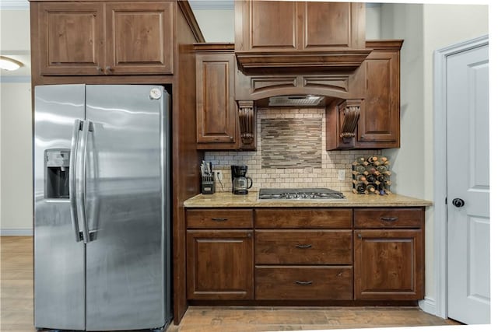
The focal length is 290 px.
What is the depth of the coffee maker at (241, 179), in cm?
297.7
